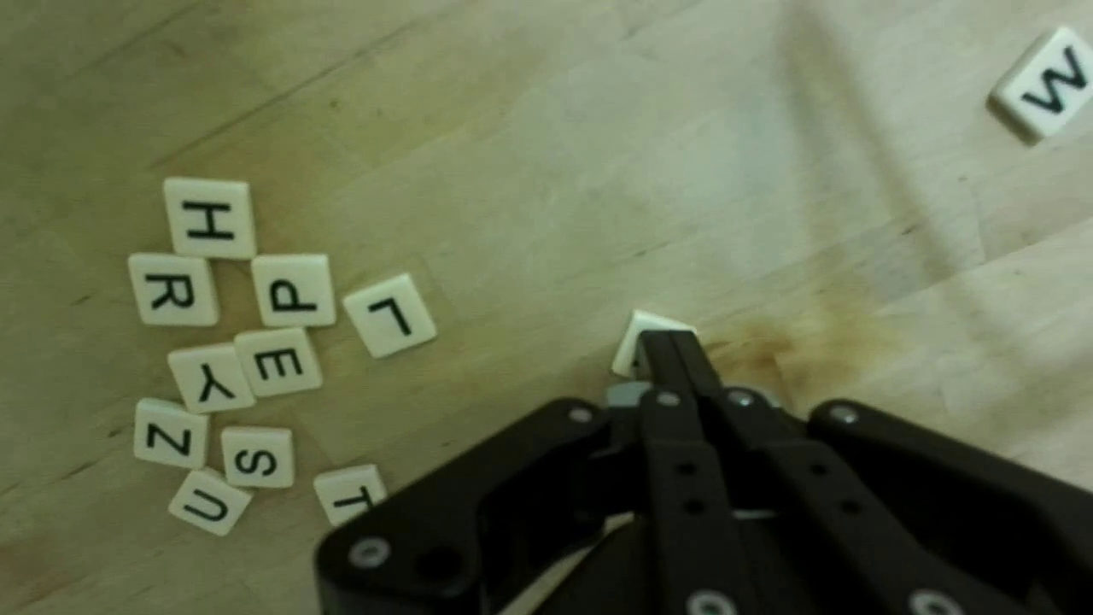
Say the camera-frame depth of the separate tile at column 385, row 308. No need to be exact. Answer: About 16 centimetres.
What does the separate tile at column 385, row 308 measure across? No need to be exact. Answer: About 2 centimetres across.
